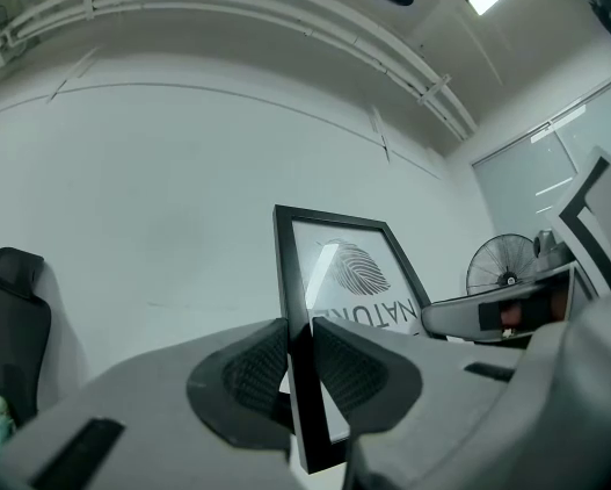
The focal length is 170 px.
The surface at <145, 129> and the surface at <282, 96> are 32.4 inches apart.
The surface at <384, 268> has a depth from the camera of 6.2 inches.
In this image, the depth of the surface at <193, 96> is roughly 25.5 inches.
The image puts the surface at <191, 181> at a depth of 23.5 inches.
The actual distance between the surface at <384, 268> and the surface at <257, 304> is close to 22.3 inches.
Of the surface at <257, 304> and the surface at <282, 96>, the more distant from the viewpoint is the surface at <282, 96>.
